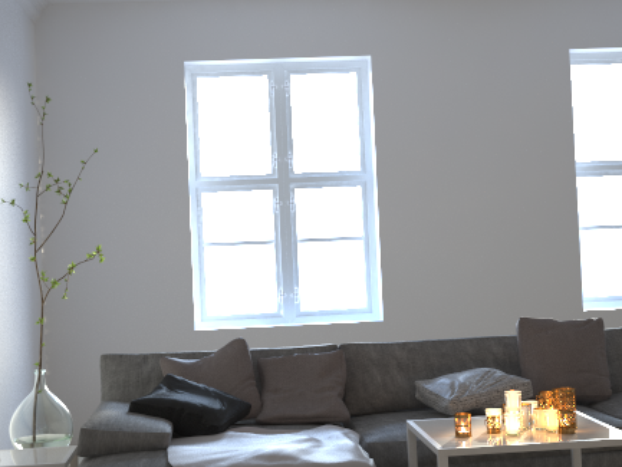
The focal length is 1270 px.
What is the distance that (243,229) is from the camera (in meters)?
8.37

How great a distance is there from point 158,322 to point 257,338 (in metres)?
0.63

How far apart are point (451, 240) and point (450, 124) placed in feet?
2.47

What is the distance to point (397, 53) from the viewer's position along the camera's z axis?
323 inches

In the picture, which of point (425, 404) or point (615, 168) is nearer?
point (425, 404)

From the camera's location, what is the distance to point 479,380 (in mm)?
5537

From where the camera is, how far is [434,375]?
5.85 m

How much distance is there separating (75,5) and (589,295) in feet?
12.7

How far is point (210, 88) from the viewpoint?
836cm

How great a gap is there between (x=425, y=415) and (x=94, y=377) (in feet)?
10.2

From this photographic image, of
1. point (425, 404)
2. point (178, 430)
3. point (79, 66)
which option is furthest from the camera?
point (79, 66)

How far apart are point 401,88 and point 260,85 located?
3.07 ft

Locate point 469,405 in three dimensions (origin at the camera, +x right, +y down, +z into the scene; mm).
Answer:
(663, 721, 5360)

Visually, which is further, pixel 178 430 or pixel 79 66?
pixel 79 66

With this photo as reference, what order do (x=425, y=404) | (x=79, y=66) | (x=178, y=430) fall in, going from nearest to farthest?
1. (x=178, y=430)
2. (x=425, y=404)
3. (x=79, y=66)

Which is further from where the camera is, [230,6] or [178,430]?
[230,6]

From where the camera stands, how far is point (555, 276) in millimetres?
8267

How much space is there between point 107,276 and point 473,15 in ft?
9.50

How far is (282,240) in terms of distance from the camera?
834 cm

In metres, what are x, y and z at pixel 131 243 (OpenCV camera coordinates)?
(-1.13, 0.06, 8.06)

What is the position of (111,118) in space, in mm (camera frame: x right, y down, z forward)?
(-1264, -730, 8064)

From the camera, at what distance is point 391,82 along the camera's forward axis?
26.9 ft

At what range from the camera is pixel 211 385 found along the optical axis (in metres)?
5.63
